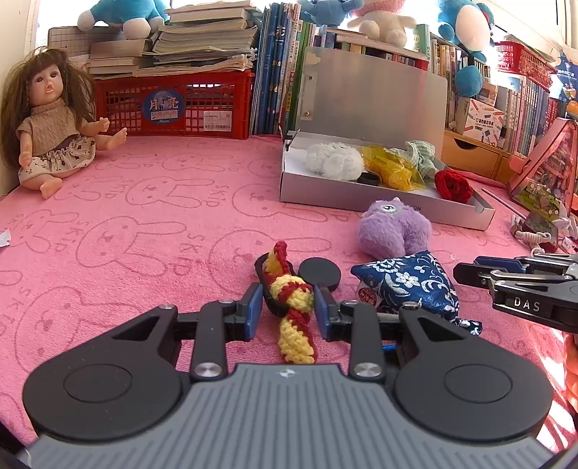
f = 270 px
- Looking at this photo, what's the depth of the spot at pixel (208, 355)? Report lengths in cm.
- About 6.6 centimetres.
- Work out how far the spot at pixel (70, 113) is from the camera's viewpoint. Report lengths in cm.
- About 30.4 centimetres.
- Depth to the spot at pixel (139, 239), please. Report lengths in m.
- About 0.218 metres.
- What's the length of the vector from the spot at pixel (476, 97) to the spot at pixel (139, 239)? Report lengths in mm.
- About 735 millimetres.
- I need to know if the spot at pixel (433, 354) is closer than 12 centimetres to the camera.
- Yes.
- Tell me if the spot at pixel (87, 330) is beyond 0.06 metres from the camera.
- Yes.
